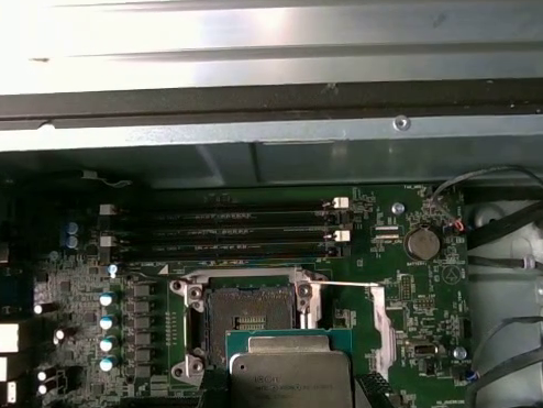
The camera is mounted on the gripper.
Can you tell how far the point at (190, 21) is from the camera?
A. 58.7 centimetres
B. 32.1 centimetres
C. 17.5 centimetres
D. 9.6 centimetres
B
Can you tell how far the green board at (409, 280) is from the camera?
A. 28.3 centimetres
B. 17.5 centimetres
A
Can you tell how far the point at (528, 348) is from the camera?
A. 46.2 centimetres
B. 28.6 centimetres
B
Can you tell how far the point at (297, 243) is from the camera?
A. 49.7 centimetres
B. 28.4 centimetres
B
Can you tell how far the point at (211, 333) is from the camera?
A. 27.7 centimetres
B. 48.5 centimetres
A
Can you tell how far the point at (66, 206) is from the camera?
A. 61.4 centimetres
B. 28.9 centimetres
B
